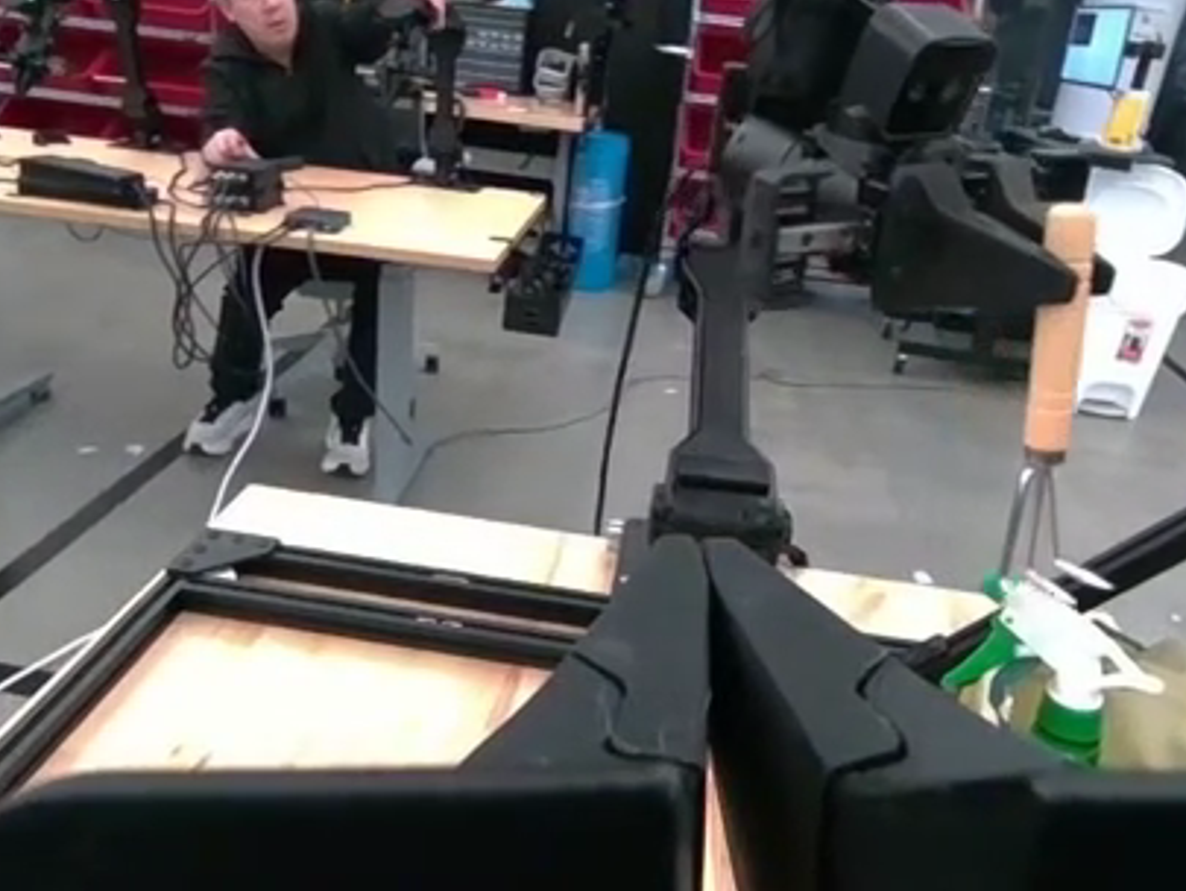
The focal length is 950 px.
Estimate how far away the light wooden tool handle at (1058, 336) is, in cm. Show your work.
Real size ≈ 9.2 cm
Edge pixels: (1045, 451), (1074, 207)
Size in pixels = √((1074 − 1045)² + (451 − 207)²) = 246 px
Distance from the camera = focal length × real size ÷ size in pixels = 950 × 9.2 ÷ 246 = 35.5 cm
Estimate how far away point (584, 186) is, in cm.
414.2
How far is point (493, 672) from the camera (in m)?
0.650
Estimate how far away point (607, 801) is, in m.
0.036
